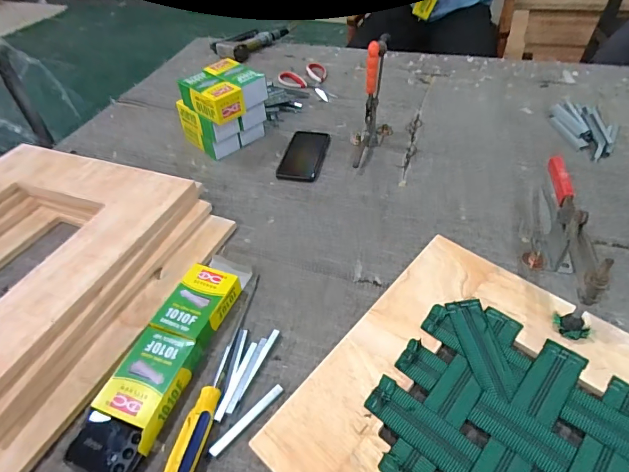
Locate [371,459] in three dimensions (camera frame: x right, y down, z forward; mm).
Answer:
(59, 231, 430)

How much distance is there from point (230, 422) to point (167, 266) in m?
0.264

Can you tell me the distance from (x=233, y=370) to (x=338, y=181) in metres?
0.403

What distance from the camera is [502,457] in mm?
427

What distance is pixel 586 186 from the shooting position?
2.428 feet

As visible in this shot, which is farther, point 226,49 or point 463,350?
point 226,49

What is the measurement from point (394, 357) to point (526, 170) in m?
0.474

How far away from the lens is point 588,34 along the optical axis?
5.111 feet

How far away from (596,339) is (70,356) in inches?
25.77

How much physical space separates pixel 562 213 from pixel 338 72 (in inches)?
27.97

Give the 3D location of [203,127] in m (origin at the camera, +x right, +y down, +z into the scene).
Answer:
(-0.217, -0.213, 0.810)

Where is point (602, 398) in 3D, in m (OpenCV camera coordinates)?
(0.320, 0.181, 0.461)

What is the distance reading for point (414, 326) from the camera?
537 mm

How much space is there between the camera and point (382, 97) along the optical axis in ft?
3.261

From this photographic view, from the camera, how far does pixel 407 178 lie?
0.773 metres

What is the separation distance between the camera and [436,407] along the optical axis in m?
0.465

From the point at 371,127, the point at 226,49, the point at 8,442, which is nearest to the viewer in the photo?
the point at 8,442

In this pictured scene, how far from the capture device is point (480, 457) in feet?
1.406

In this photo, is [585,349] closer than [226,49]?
Yes

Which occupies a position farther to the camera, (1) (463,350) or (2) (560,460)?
(1) (463,350)

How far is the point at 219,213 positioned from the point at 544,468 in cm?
58.6

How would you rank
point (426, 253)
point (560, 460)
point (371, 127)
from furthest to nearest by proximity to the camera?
point (371, 127), point (426, 253), point (560, 460)

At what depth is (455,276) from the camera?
592 millimetres
